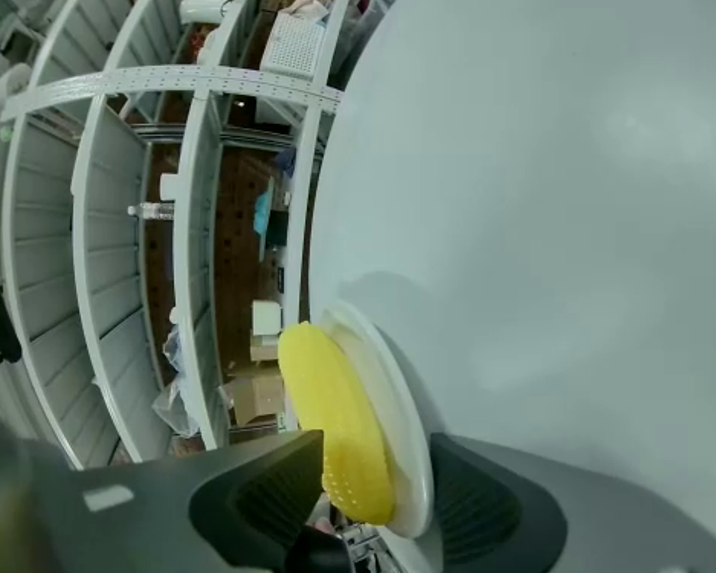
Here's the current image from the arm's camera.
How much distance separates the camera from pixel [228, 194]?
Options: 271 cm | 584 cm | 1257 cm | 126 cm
126 cm
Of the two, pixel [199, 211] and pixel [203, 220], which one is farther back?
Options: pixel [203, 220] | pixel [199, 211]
pixel [203, 220]
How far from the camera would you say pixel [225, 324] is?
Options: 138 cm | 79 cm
138 cm
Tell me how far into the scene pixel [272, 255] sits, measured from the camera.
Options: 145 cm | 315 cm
145 cm
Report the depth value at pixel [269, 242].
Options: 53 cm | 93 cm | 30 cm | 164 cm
93 cm
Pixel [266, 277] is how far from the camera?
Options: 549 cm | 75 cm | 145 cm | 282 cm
145 cm
